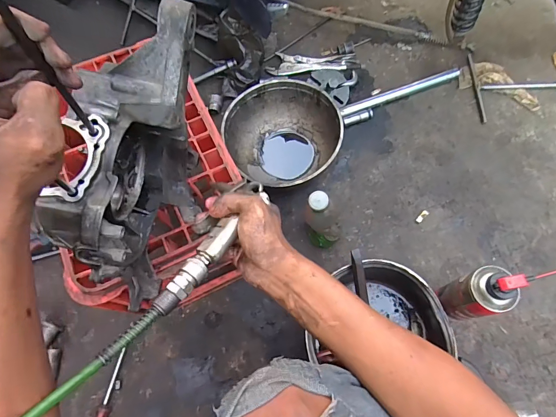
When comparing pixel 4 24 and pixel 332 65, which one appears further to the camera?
pixel 332 65

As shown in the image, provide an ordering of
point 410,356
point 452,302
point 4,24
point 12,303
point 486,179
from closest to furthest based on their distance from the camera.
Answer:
point 4,24
point 12,303
point 410,356
point 452,302
point 486,179

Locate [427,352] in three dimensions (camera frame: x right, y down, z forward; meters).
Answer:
(0.131, 0.126, 0.303)

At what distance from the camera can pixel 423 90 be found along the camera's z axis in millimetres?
842

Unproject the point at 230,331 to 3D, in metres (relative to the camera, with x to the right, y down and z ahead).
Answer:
(-0.090, 0.237, 0.677)

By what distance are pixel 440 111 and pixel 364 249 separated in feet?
1.292

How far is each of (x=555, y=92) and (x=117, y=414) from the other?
1155 mm

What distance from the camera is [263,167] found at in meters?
0.800

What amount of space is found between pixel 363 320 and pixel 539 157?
2.263 feet

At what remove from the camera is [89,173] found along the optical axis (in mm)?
334

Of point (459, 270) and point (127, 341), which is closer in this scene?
point (127, 341)

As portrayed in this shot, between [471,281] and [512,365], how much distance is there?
10.08 inches

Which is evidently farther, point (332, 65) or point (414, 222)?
point (332, 65)

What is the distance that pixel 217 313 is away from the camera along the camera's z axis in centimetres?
69.7

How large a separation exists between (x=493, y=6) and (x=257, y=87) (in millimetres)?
734

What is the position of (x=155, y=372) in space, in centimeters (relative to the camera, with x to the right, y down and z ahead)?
(-22.5, 30.3, 65.3)

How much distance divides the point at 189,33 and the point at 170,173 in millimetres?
196

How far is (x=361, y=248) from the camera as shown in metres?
0.718

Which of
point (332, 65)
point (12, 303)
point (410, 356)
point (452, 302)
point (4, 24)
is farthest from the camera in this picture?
point (332, 65)

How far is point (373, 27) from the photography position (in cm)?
93.3

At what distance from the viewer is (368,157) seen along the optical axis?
79.2cm

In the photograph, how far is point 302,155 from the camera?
31.54 inches

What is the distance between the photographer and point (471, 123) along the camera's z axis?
80.0cm
